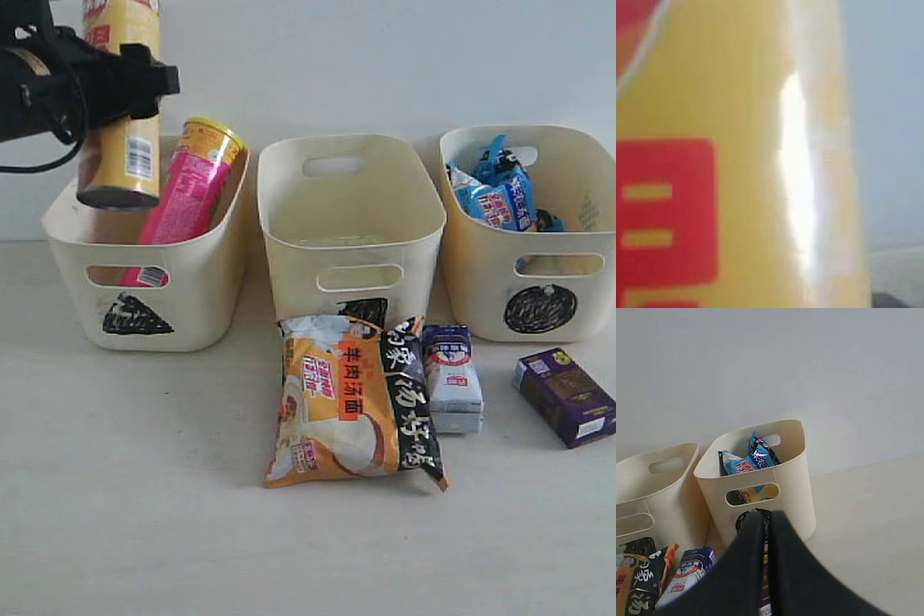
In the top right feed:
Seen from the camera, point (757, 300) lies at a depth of 3.1 inches.
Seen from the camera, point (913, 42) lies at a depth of 11.2 inches.
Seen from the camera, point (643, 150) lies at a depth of 3.0 inches.
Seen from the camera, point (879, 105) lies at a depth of 11.8 inches.
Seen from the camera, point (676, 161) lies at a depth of 3.0 inches.
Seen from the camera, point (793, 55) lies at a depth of 3.4 inches.
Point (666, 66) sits 3.0 inches from the camera.
